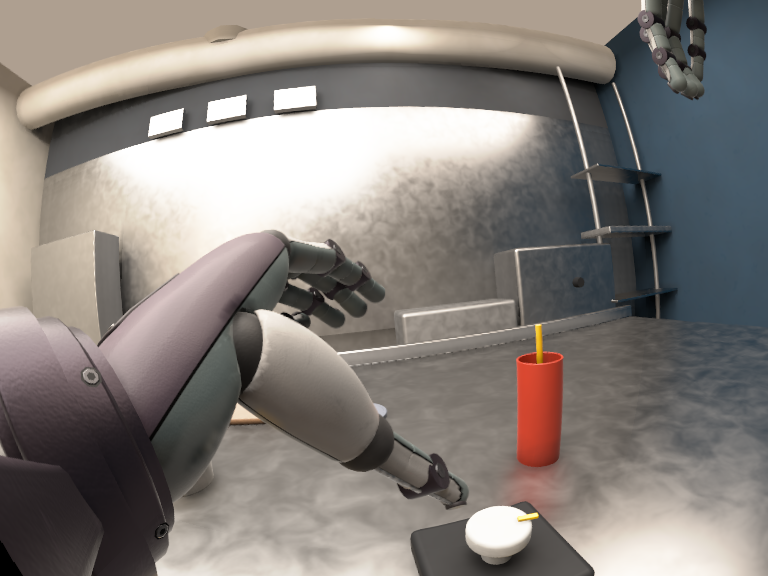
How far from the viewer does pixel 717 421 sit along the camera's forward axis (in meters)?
0.288

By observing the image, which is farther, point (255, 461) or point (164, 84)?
point (164, 84)

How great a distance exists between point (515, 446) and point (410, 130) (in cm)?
182.2

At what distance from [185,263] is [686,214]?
3.127 metres

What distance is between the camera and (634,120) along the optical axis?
5.844 feet

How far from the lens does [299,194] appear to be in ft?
5.715

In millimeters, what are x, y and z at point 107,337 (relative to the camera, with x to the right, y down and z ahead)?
(-68, 12, 62)

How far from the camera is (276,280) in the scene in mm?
105

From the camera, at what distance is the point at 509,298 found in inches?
65.39

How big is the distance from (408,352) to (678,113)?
2316 mm

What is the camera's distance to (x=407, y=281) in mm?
1813

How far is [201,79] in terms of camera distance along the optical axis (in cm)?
160.5

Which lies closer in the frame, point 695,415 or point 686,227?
point 695,415

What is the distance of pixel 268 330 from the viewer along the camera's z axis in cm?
8.1

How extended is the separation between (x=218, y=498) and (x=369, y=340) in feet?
5.009

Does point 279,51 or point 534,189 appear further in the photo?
point 534,189

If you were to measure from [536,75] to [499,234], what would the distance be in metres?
1.339

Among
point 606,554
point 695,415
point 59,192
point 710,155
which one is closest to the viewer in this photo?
point 606,554

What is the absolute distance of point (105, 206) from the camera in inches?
61.97

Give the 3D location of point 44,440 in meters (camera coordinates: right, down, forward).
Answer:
(-0.045, 0.020, 0.024)

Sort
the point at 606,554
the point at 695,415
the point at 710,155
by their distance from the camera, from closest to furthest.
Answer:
the point at 606,554 < the point at 695,415 < the point at 710,155

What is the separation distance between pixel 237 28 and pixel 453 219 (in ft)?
5.984

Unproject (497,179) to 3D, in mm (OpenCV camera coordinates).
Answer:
(693, -663, 1890)
